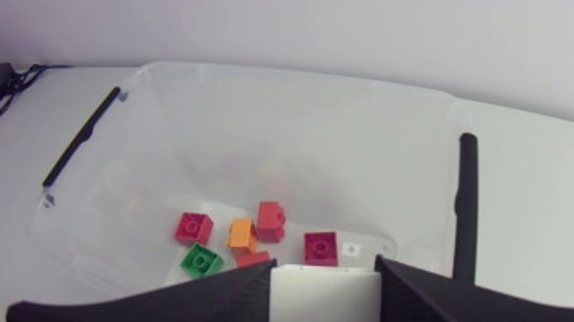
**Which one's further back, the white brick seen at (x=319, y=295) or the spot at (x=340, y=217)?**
spot at (x=340, y=217)

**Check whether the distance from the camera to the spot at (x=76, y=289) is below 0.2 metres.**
No

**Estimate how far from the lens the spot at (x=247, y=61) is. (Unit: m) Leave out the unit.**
0.574

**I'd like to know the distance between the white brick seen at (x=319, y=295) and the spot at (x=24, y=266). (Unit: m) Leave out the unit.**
0.491

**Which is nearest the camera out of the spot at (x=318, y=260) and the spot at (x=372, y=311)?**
spot at (x=372, y=311)

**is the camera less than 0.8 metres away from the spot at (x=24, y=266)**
Yes

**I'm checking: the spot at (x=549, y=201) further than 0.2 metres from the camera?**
Yes

